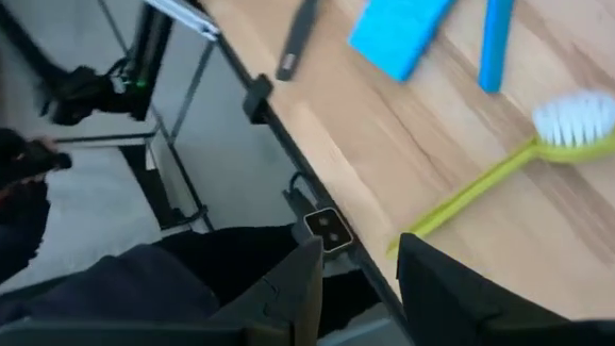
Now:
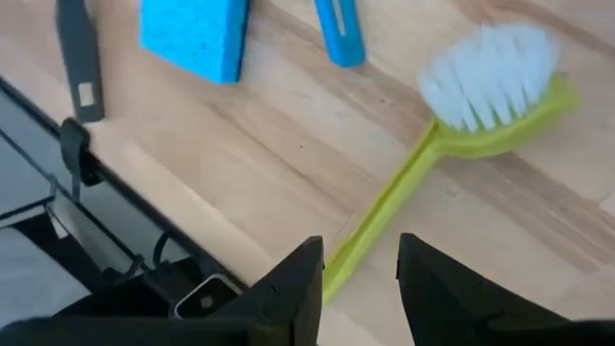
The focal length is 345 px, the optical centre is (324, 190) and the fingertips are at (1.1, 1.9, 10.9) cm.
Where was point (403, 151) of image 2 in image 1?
[503, 154]
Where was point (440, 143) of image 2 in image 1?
[534, 148]
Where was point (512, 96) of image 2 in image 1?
[586, 131]
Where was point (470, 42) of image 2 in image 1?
[572, 96]
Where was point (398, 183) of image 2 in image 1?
[491, 173]
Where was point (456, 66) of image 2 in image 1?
[559, 107]
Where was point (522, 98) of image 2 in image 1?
[592, 134]
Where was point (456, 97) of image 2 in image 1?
[554, 124]
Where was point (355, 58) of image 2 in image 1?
[494, 87]
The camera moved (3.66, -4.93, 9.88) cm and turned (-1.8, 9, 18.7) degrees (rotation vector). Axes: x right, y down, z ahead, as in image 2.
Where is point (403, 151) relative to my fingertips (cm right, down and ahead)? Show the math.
Same point in image 1: (503, 154)
Lens distortion: small
Without the rotation = (503, 154) rotated by (1.8, -9, -18.7) degrees = (420, 102)
Disparity in y = 102 - 151 = -49 px
Pixels from centre = 102 - 190 = -88 px
Depth = (focal length * move down - pixels from centre * move ahead) / disparity = (345 * (-4.93) - (-88) * 9.88) / (-49) = (-1700.85 - (-869.44)) / (-49) = -831.41 / (-49) = 17.0 cm
Right of the camera = (x - centre x) * depth / focal length = (403 - 324) * 17.0 / 345 = 3.9 cm
Down from the camera = (y - centre y) * depth / focal length = (151 - 190) * 17.0 / 345 = -1.9 cm
From the fingertips = (right, down, depth) - fingertips = (3.9, -1.9, 17.0) - (1.1, 1.9, 10.9) = (2.8, -3.8, 6.1) cm
Between the fingers? no
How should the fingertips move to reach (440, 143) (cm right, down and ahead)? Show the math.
Same point in image 1: (534, 148)
Lens distortion: small
Without the rotation = (534, 148) rotated by (1.8, -9, -18.7) degrees = (444, 88)
Disparity in y = 88 - 143 = -55 px
Pixels from centre = 88 - 190 = -102 px
Depth = (focal length * move down - pixels from centre * move ahead) / disparity = (345 * (-4.93) - (-102) * 9.88) / (-55) = (-1700.85 - (-1007.76)) / (-55) = -693.09 / (-55) = 12.6 cm
Right of the camera = (x - centre x) * depth / focal length = (440 - 324) * 12.6 / 345 = 4.2 cm
Down from the camera = (y - centre y) * depth / focal length = (143 - 190) * 12.6 / 345 = -1.7 cm
From the fingertips = (right, down, depth) - fingertips = (4.2, -1.7, 12.6) - (1.1, 1.9, 10.9) = (3.1, -3.6, 1.7) cm
Between the fingers? no
